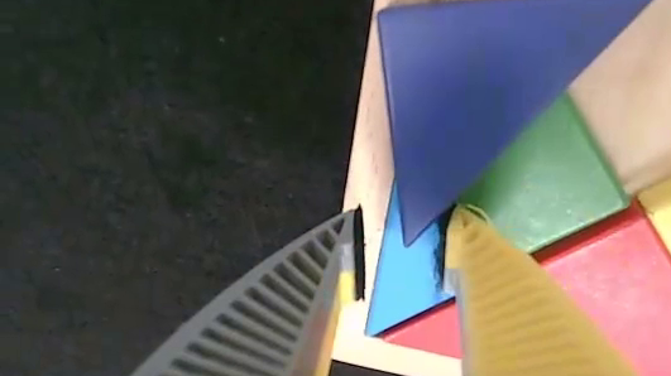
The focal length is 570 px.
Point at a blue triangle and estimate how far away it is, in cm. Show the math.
Position in the image: (475, 68)
Endpoints: (419, 5), (533, 117)
Span in pixels = √((533 - 419)² + (117 - 5)²) = 160 px
True span ≈ 3.1 cm
Distance from the camera = focal length × true span / span in pixels = 570 × 3.1 / 160 = 11.0 cm
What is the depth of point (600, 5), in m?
0.103
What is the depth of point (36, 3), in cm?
11.9
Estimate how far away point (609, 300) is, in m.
0.129
